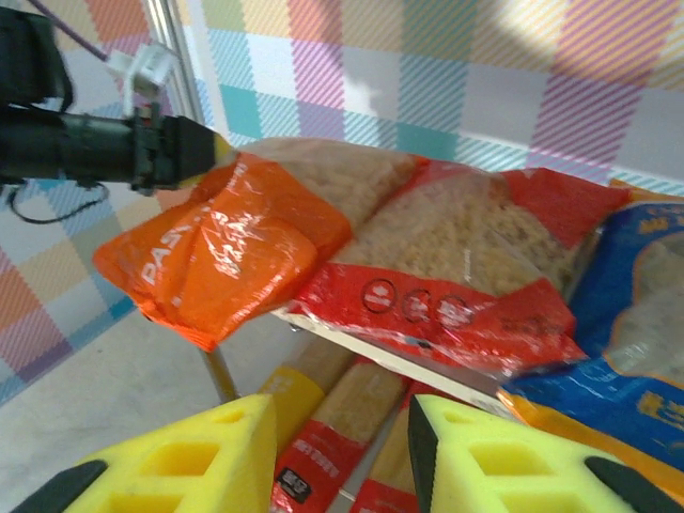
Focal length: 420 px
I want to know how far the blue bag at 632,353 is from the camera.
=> 8 in.
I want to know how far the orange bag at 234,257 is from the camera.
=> 11 in.
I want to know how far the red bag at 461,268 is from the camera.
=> 10 in.
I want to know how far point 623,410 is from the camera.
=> 7 in.
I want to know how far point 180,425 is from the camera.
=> 3 in.
